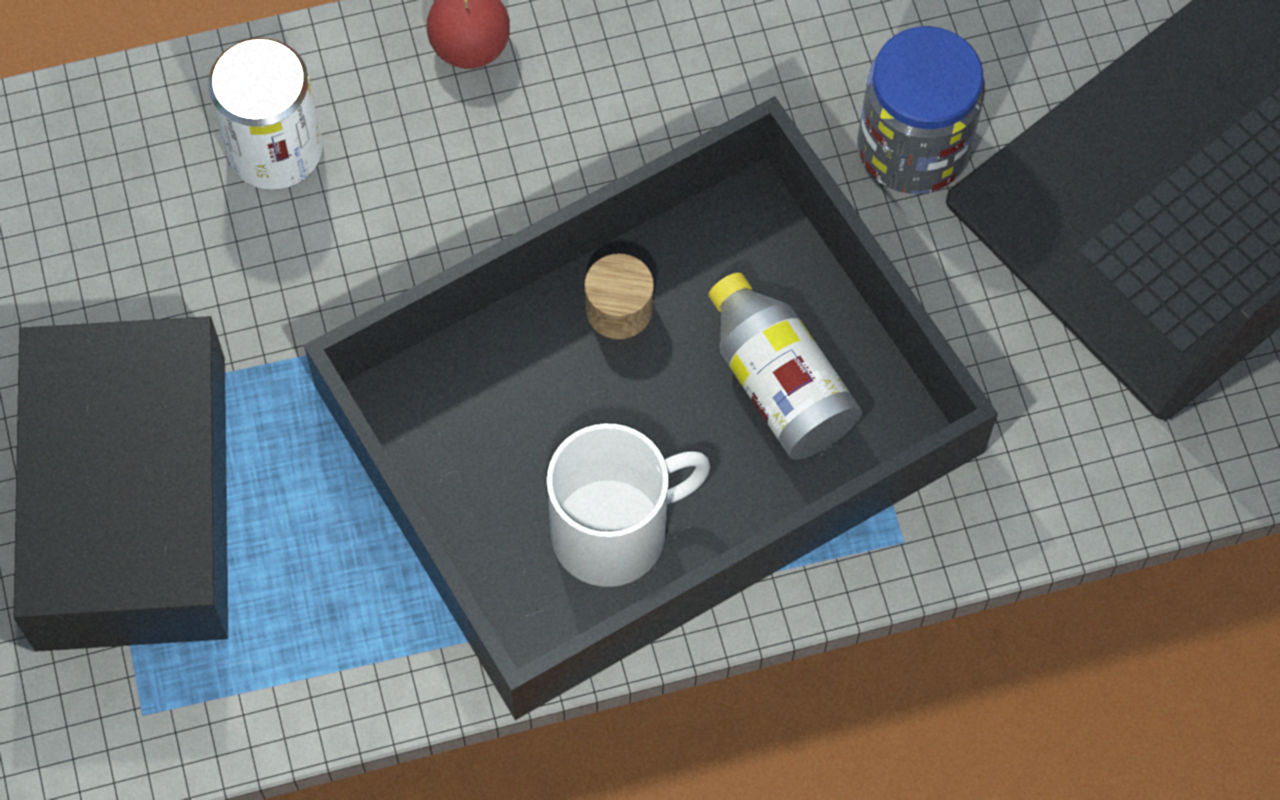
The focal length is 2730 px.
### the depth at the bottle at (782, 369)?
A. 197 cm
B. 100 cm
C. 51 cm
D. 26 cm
A

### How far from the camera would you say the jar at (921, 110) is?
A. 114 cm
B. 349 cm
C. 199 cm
C

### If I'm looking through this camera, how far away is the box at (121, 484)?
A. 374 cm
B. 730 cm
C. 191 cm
C

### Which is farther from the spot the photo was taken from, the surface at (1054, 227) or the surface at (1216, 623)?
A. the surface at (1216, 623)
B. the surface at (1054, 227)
A

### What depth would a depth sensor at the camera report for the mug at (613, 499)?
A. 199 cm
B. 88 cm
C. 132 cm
A

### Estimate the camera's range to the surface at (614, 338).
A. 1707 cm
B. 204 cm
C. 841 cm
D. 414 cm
B

